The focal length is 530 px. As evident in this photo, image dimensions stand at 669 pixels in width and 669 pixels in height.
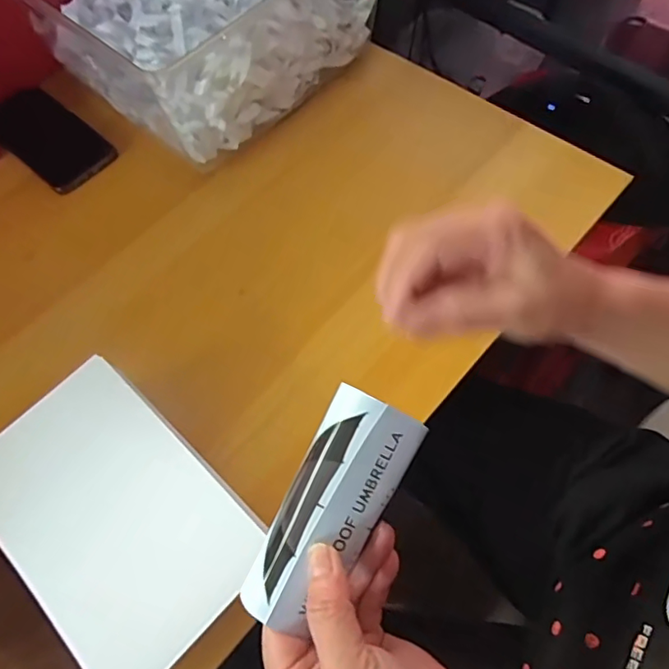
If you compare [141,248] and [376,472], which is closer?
[376,472]

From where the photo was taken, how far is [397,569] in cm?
27.2

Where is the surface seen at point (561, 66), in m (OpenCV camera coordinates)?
(0.303, -0.356, 0.699)

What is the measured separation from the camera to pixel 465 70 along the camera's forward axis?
46.19 inches

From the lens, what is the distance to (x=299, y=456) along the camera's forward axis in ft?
1.34

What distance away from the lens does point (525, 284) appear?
0.832 feet

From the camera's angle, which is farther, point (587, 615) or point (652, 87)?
point (652, 87)

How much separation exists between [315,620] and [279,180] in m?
0.43

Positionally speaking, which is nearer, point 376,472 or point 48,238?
point 376,472

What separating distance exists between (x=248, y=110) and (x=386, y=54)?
171 millimetres

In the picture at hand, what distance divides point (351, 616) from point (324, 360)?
0.25 meters

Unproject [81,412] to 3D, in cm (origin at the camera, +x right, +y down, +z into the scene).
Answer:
(-17.2, 5.4, 35.8)

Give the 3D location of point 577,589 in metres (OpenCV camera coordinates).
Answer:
(0.181, 0.190, 0.392)

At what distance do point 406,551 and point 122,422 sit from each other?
30.6 cm

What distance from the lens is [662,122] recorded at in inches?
25.55

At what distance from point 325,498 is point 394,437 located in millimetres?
46

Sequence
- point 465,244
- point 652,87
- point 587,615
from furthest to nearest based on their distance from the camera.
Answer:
point 652,87
point 587,615
point 465,244

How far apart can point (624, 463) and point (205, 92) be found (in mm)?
500

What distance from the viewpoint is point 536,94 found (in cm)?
67.4

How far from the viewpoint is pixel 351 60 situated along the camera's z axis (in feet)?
1.86

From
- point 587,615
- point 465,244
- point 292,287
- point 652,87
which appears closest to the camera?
point 465,244

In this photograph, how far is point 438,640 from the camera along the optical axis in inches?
18.02

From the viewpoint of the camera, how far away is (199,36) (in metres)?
0.47
